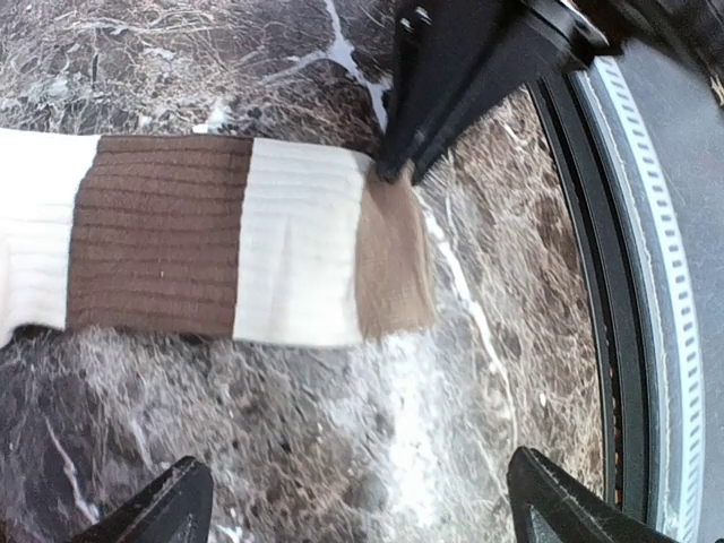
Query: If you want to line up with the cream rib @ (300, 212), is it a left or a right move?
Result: The cream rib @ (300, 212)? left.
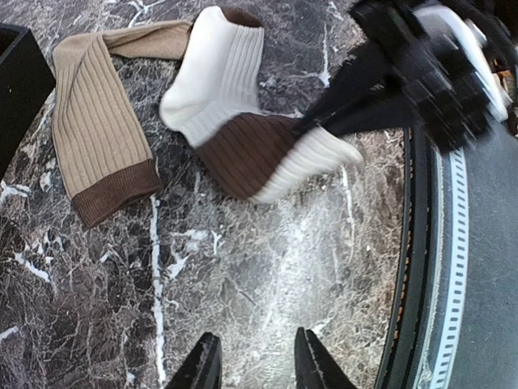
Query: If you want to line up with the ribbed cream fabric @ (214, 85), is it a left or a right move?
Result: The ribbed cream fabric @ (214, 85)? left.
